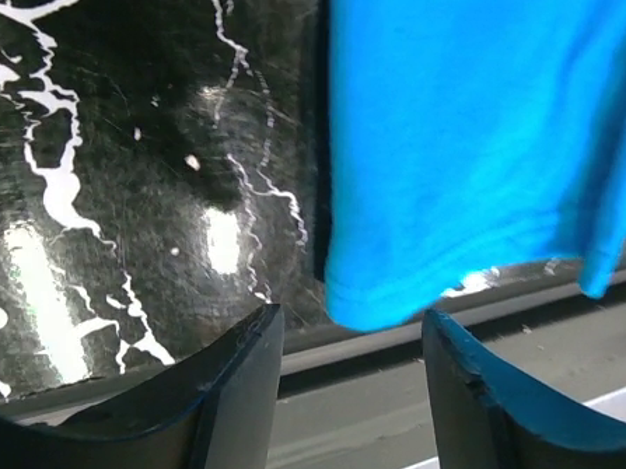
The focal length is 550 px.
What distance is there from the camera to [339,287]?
6.54 inches

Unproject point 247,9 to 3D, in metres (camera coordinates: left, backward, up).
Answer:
(0.014, -0.118, 0.048)

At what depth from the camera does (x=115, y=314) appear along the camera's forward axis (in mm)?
166

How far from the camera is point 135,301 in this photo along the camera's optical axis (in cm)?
16.5

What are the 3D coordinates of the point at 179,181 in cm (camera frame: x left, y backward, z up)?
(3.3, -14.2, 1.3)

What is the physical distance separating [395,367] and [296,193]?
12.3 cm

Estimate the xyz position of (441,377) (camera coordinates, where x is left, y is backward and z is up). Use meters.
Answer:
(-0.029, -0.121, -0.032)

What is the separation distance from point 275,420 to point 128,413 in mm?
172

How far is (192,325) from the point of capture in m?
0.181

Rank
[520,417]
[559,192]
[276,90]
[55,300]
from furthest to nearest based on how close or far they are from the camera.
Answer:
[559,192]
[55,300]
[276,90]
[520,417]

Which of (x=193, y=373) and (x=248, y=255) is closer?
(x=193, y=373)

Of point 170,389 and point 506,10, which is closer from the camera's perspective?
point 170,389

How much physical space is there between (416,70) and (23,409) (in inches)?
6.31

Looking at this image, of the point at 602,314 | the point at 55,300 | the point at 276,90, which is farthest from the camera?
the point at 602,314

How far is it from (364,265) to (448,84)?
0.056 meters

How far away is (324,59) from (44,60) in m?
0.059

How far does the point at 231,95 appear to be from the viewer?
0.130 metres

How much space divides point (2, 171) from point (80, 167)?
0.016m

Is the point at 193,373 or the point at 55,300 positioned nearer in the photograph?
the point at 193,373

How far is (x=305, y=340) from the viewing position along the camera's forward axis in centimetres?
21.0

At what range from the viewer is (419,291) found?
0.175 metres

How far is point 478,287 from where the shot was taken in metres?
0.227

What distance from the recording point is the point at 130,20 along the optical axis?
11.3 cm
